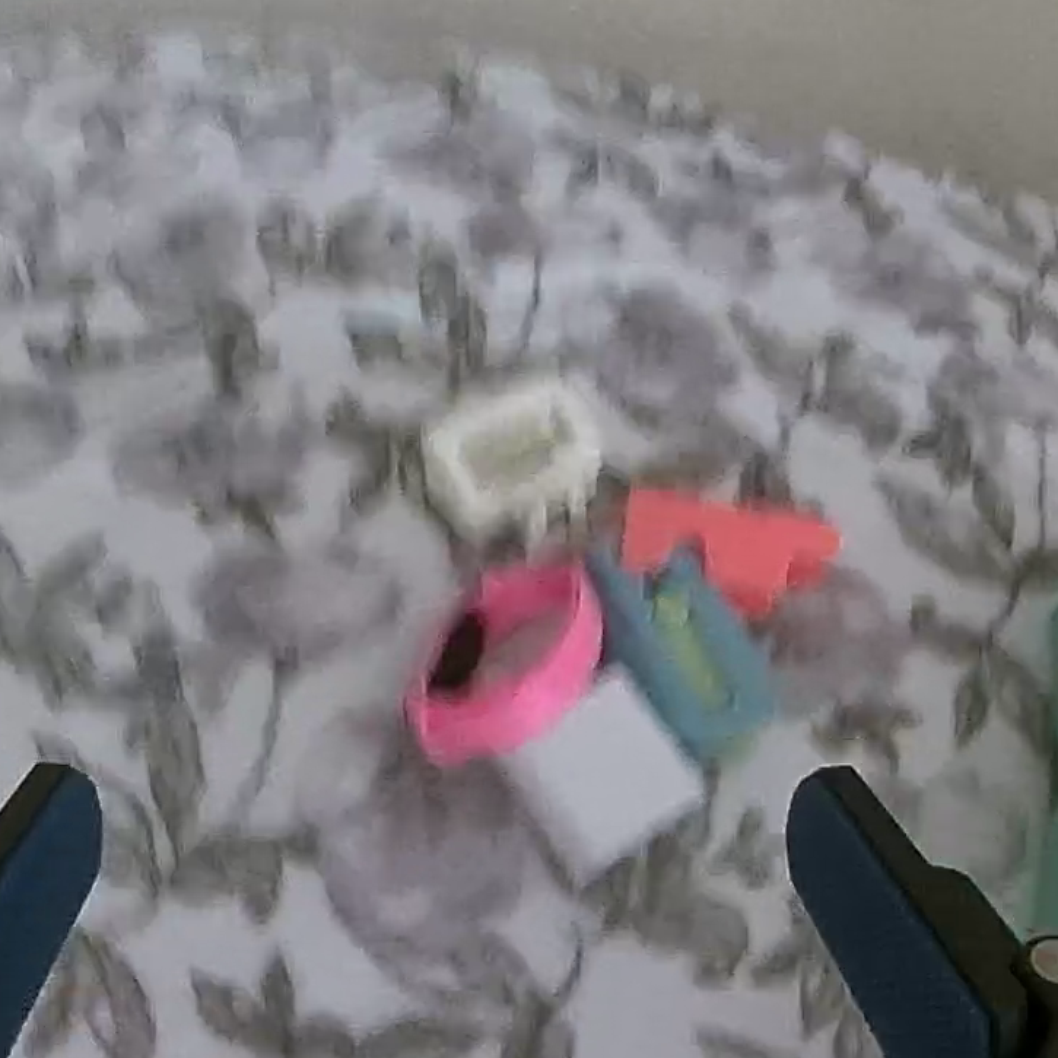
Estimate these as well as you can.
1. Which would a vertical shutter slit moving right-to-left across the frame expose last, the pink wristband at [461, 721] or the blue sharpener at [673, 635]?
The pink wristband.
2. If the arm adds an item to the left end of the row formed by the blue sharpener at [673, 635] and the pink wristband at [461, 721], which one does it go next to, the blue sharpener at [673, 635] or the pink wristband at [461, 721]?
The pink wristband.
